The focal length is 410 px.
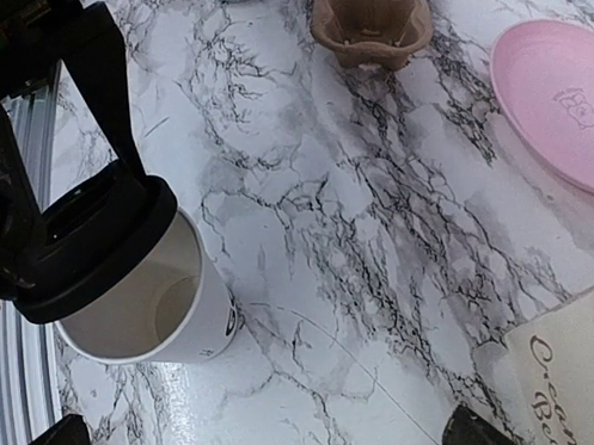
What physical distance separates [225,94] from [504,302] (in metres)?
0.293

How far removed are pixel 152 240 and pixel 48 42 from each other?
0.079 m

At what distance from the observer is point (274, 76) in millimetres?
366

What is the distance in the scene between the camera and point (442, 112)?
1.081ft

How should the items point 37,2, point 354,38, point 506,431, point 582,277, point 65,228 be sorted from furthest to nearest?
1. point 354,38
2. point 582,277
3. point 506,431
4. point 65,228
5. point 37,2

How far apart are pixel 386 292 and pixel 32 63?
0.245m

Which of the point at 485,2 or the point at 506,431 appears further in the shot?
the point at 485,2

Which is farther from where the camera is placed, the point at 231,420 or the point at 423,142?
the point at 423,142

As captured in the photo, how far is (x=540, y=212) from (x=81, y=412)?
38.6cm

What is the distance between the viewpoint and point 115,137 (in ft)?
0.469

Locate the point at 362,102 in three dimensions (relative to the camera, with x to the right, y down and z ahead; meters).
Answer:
(0.057, -0.103, 0.343)

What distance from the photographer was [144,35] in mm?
425

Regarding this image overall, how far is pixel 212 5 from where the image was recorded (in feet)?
1.408

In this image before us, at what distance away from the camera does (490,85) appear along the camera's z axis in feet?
1.105

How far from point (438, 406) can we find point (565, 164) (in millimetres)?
218

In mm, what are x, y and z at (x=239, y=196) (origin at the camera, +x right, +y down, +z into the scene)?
(-45, -21, 320)

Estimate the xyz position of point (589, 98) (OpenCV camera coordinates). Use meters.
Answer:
(0.280, -0.118, 0.314)

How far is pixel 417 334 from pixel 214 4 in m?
0.408

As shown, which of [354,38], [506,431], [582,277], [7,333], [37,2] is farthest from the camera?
[354,38]

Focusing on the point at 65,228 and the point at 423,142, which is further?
the point at 423,142

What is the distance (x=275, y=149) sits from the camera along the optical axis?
334 mm

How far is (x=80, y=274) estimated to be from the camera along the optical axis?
13.0 centimetres

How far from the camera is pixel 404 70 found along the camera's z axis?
0.352m
